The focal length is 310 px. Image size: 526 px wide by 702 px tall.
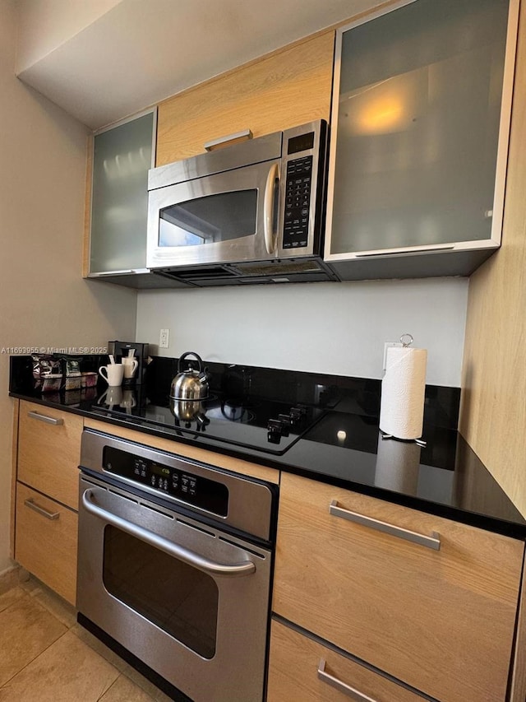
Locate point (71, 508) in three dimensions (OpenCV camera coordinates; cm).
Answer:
(-72, 59, 118)

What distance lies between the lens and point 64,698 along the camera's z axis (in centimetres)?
101

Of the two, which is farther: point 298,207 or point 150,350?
point 150,350

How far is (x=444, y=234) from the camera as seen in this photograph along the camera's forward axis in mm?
875

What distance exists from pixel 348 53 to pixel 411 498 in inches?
49.7

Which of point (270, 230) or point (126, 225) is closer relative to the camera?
point (270, 230)

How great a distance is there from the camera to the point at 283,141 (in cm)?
103

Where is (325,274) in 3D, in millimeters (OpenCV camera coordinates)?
(246, -303, 1247)

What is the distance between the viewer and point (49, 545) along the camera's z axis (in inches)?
49.5

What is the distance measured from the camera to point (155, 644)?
0.96 meters

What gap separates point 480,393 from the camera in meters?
0.89

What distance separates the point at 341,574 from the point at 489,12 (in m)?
1.42

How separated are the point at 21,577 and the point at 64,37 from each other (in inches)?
87.6

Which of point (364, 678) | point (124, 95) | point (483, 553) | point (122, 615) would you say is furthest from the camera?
point (124, 95)

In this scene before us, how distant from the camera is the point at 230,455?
32.3 inches

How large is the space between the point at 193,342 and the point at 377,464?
1204 mm

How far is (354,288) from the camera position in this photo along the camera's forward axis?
132cm

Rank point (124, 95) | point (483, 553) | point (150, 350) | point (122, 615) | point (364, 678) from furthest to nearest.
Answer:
point (150, 350), point (124, 95), point (122, 615), point (364, 678), point (483, 553)

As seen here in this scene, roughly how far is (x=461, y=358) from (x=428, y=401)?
192 mm

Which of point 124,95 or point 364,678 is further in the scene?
point 124,95

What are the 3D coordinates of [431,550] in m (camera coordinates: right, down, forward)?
(0.32, 0.38, 0.60)

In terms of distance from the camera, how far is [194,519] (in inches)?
34.5

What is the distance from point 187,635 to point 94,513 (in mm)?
470
